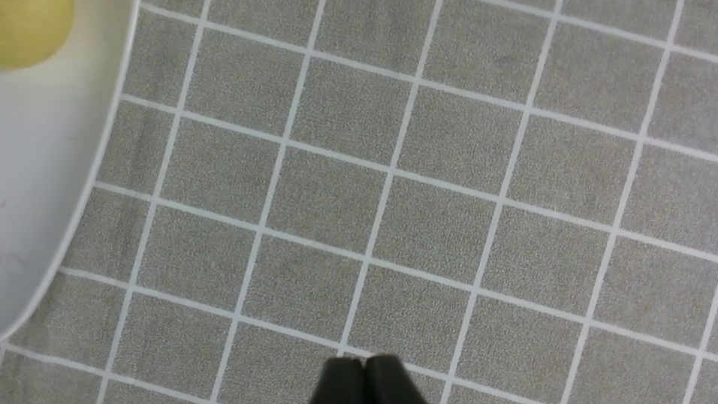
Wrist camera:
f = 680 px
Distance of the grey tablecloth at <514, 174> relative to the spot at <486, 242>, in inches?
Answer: 1.3 in
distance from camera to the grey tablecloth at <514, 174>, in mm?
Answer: 305 mm
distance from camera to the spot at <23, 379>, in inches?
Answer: 12.0 in
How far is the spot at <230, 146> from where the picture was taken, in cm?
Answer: 30.9 cm
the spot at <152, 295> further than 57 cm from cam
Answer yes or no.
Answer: no
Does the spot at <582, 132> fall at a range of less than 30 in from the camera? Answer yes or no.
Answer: yes
